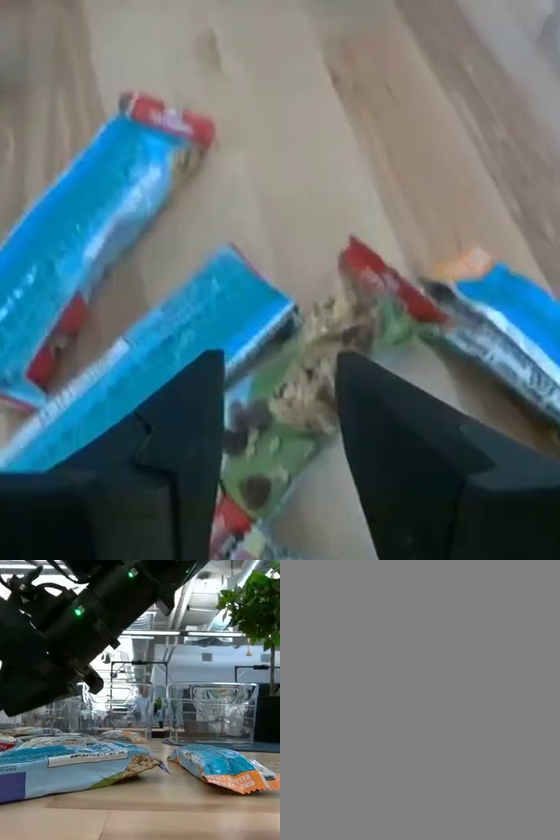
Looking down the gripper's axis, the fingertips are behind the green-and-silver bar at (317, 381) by 2.2 centimetres.
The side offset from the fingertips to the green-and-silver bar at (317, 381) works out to 1.2 centimetres to the right.
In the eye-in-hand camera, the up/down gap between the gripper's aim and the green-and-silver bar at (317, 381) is 1.6 centimetres down.
